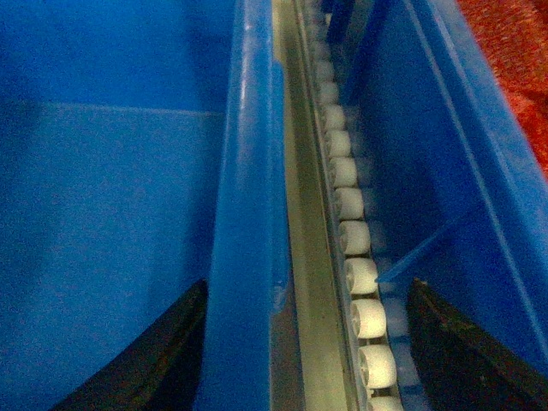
To center on the box at (x=111, y=214), the arm must translate left.
The side-to-side move that centers the gripper on the white roller track at (x=356, y=231) is 58 mm right.
The gripper's remaining advance to be level with the white roller track at (x=356, y=231) is 189 mm.
Projected onto the approach axis, the distance from the fingertips to the box at (x=111, y=214) comes to 148 mm.
